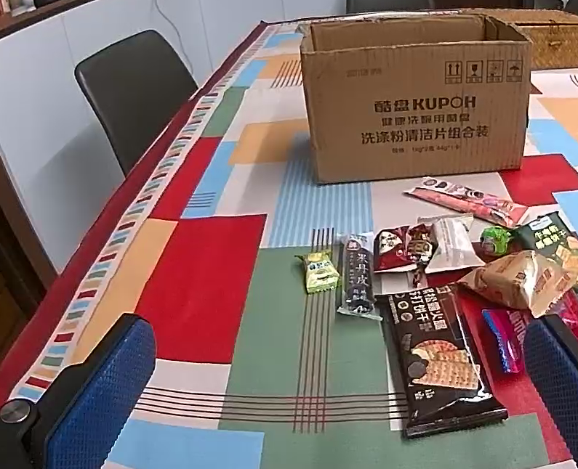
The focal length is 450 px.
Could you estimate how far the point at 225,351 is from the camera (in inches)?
12.80

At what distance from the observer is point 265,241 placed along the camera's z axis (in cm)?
42.5

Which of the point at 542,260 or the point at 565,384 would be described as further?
the point at 542,260

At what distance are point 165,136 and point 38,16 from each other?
2.295 feet

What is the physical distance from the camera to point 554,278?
279mm

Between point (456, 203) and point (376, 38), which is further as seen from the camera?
point (376, 38)

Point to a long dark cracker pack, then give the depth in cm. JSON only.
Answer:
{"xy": [436, 366], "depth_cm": 26.4}

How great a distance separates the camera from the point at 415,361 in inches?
10.67

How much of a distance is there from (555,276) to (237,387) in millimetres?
240

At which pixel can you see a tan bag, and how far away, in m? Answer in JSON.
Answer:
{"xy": [520, 282], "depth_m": 0.274}

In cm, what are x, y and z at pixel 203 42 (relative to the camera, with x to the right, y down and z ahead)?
(-45.5, -96.0, 209.5)

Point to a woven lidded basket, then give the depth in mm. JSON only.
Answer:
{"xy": [556, 35], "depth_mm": 658}

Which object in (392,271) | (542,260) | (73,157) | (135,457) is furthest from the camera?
(73,157)

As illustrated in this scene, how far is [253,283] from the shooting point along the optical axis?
38.0 centimetres

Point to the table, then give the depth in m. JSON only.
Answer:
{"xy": [171, 438], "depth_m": 0.269}

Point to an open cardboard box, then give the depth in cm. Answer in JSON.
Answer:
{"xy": [414, 101], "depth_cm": 41.1}

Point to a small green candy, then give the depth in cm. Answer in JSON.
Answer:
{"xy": [320, 271], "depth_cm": 36.5}

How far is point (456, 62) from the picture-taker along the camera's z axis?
1.244 feet

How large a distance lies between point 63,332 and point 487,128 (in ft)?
1.49

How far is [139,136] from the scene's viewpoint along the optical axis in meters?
0.98

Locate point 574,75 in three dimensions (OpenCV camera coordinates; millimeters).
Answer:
(506, -278, 645)

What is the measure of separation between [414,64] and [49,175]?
1.02 metres

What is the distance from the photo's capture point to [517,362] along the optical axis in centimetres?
25.4
